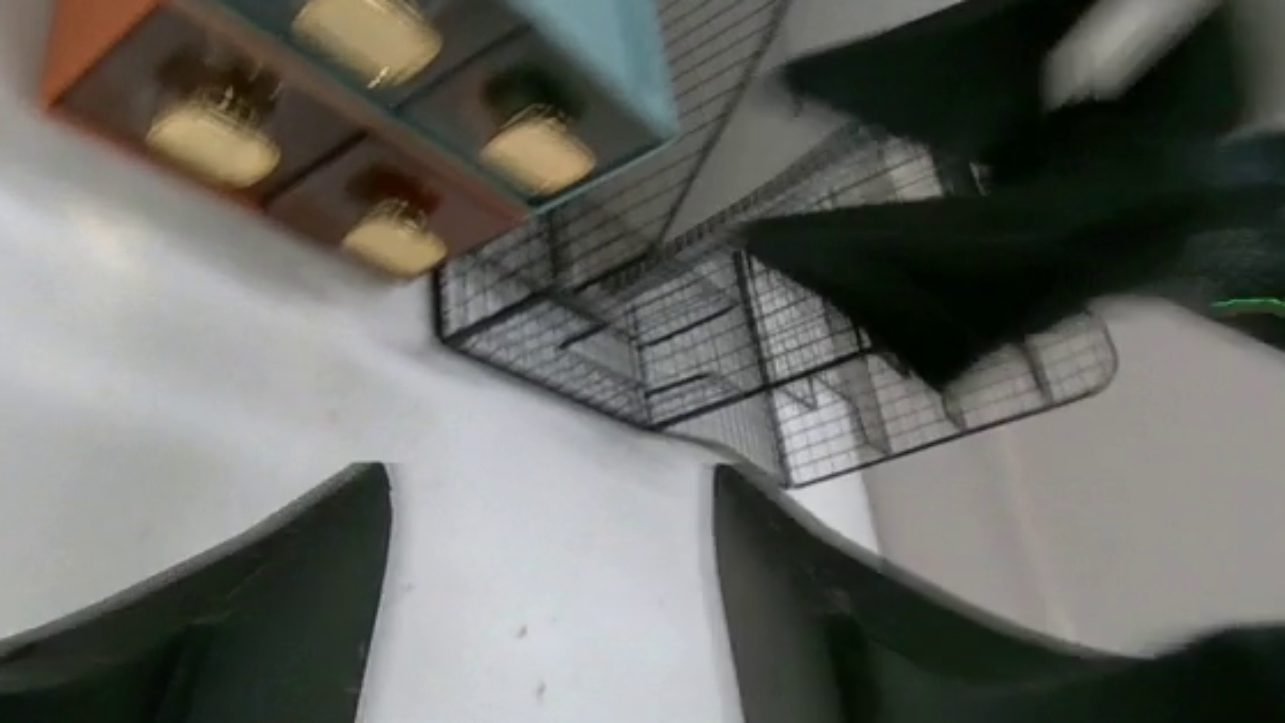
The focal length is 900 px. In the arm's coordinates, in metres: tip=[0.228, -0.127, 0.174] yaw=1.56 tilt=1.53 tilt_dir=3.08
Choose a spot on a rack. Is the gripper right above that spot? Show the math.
Rack: pixel (611, 307)
Spot straight below the gripper: (23, 673)
Error right in the picture ≈ 0.249 m
Error up in the picture ≈ 0.280 m
Picture right, in the arm's axes = (cos(yaw), sin(yaw)) = (cos(1.56), sin(1.56)) = (0.011, 1.000)
Picture up, in the arm's axes = (-sin(yaw), cos(yaw)) = (-1.000, 0.011)
Move = error right × picture right + error up × picture up = 0.249 × (0.011, 1.000) + 0.280 × (-1.000, 0.011) = (-0.277, 0.252) m
Target = tip + move = (0.228, -0.127) + (-0.277, 0.252) = (-0.049, 0.125) m
Length of the move = √((-0.277)² + 0.252²) = 0.374 m
Lined up (within 0.02 m)? 0.374 ≥ 0.02, so no
